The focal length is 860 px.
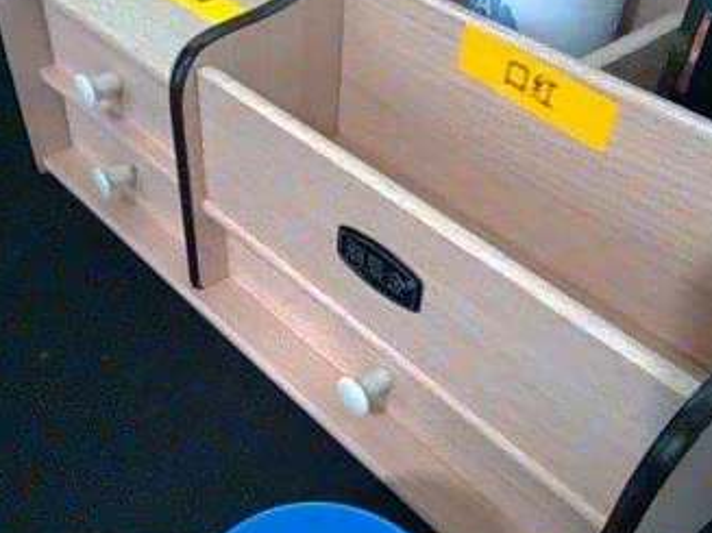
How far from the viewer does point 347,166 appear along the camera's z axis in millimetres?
213

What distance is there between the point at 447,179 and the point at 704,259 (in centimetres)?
8.3

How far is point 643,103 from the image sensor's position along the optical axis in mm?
211

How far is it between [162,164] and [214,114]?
1.83 inches

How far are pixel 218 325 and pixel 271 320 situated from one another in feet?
0.059

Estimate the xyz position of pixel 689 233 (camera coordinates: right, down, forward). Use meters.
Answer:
(0.080, -0.007, 0.216)

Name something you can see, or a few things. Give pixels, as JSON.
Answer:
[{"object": "tiered storage box", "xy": [514, 242]}]

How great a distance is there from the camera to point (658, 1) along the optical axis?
26.4 cm

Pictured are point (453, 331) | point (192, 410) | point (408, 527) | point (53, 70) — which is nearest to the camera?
point (453, 331)

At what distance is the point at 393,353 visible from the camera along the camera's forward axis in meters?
0.229

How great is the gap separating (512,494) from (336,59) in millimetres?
148

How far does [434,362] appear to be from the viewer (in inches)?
8.57

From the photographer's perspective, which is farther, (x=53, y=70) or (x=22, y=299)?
(x=53, y=70)

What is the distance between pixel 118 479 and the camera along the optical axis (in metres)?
0.246

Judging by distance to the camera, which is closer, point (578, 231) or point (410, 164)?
point (578, 231)

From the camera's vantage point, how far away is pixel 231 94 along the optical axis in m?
0.237

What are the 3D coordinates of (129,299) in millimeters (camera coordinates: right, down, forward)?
(-82, 12, 304)

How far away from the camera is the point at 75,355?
0.283 m
